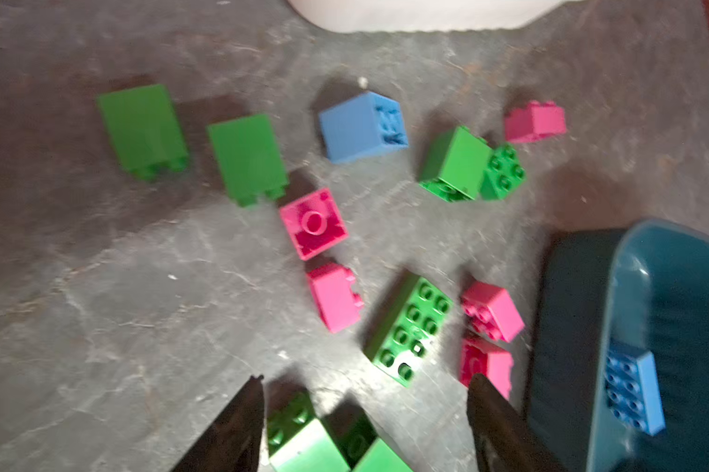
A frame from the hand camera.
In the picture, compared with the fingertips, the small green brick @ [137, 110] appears higher.
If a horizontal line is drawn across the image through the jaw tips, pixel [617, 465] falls below it.
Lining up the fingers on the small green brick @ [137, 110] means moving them 5 inches to the left and 2 inches up.
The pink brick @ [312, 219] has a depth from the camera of 8 inches.
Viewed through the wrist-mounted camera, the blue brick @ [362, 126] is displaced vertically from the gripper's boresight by 2 inches up.
